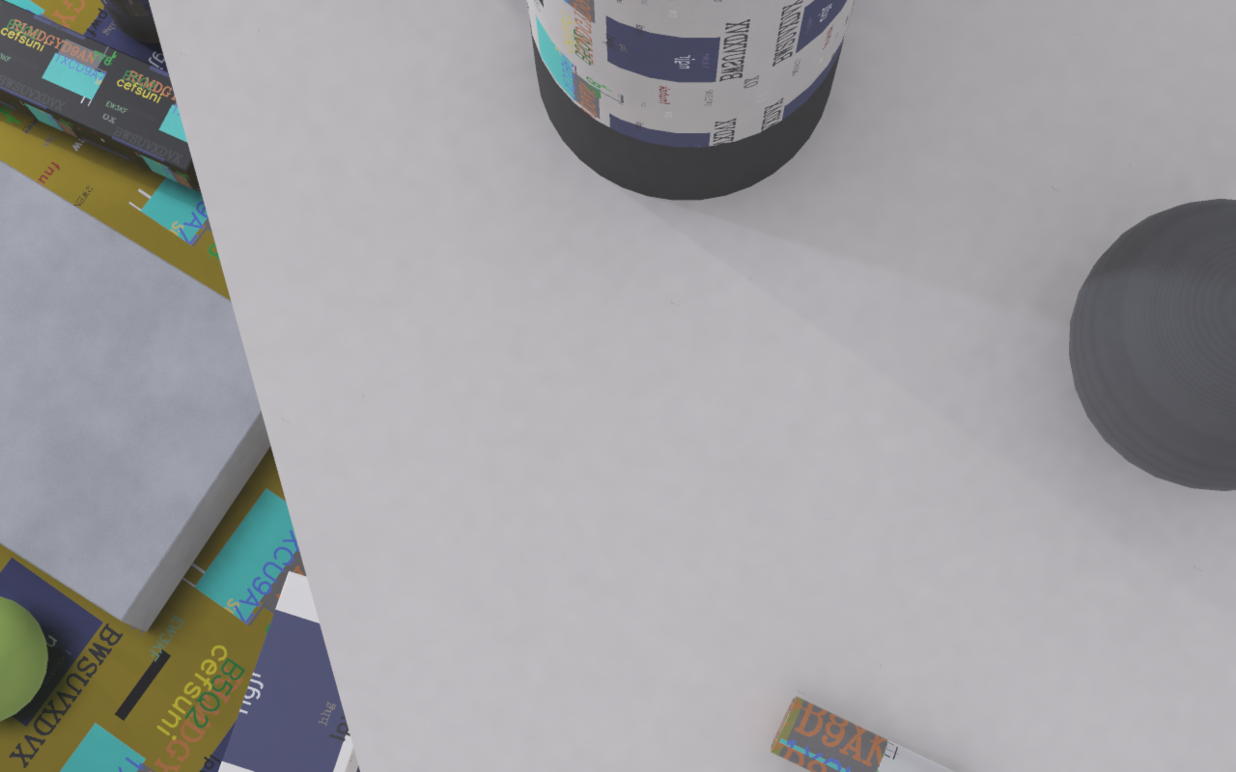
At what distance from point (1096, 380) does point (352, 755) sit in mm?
642

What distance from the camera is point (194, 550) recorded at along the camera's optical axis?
3.616ft

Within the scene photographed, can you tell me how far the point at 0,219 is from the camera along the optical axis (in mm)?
1099

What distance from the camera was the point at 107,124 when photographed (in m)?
1.130

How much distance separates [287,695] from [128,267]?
254mm

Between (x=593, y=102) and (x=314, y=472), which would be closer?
(x=593, y=102)

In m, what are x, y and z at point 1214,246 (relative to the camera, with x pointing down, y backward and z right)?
(-0.030, -0.434, 0.129)

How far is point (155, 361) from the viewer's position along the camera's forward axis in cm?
108.1

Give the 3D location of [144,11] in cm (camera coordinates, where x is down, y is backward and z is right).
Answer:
(-21.2, -113.5, -26.8)

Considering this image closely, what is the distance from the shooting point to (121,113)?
113.2 cm

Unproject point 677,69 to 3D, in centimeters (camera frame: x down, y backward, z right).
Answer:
(-6.6, -41.8, 1.2)

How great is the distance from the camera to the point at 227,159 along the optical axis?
19.94 inches

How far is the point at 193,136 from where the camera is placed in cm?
50.8

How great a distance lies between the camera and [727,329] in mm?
496

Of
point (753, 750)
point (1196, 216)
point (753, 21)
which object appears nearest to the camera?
point (753, 21)

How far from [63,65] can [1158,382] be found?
845mm

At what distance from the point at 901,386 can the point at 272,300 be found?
157 mm

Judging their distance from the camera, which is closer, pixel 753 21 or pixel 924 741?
pixel 753 21

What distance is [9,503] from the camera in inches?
41.89

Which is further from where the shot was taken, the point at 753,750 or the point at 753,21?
the point at 753,750

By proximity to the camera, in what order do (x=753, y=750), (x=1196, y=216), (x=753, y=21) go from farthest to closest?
1. (x=753, y=750)
2. (x=1196, y=216)
3. (x=753, y=21)

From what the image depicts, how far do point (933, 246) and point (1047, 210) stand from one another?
30mm

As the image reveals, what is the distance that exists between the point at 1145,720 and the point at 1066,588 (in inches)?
1.41
